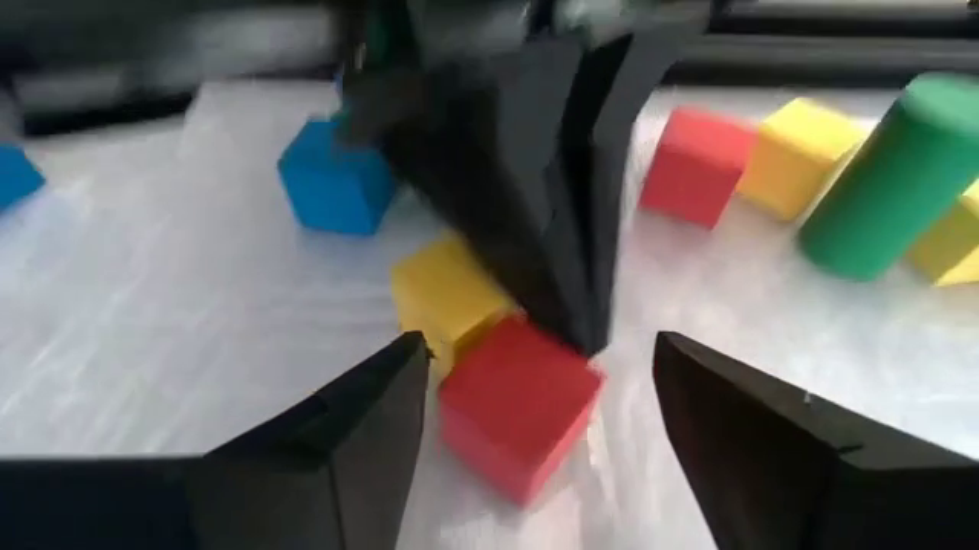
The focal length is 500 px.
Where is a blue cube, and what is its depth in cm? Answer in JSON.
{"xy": [338, 181], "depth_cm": 16.2}
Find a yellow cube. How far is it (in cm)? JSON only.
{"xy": [811, 136], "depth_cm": 17.9}
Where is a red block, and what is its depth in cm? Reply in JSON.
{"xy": [698, 162], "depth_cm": 17.5}
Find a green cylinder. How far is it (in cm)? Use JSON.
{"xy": [912, 168], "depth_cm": 15.1}
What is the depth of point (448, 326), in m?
0.117
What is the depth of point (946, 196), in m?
0.150
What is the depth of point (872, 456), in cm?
5.6
